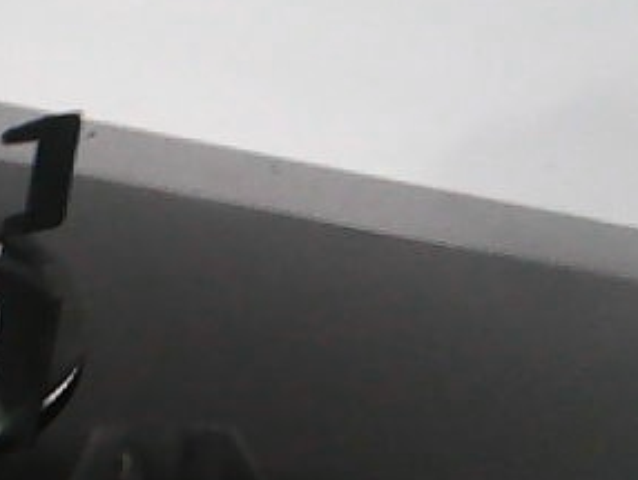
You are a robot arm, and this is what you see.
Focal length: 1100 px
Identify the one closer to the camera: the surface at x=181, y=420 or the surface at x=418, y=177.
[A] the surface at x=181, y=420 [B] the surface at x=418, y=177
A
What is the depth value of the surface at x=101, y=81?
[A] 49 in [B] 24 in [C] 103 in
B
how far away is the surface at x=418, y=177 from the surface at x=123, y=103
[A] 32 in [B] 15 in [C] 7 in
C
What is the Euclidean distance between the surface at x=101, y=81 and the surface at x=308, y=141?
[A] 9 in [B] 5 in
B
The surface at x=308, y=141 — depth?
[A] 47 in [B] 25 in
B
